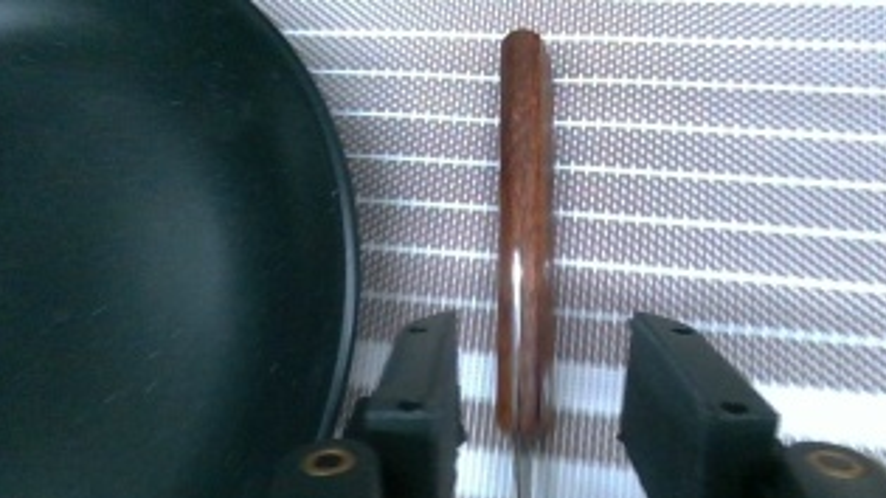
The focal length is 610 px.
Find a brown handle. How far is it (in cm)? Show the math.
Location: (527, 102)
Endpoints: (502, 234), (549, 234)
Size in pixels = 549 - 502 = 47 px
Physical size ~ 1.0 cm
Distance = focal length * physical size / size in pixels = 610 * 1.0 / 47 = 13.0 cm
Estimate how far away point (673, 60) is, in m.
0.158
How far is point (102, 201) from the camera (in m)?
0.160
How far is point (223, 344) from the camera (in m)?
0.146
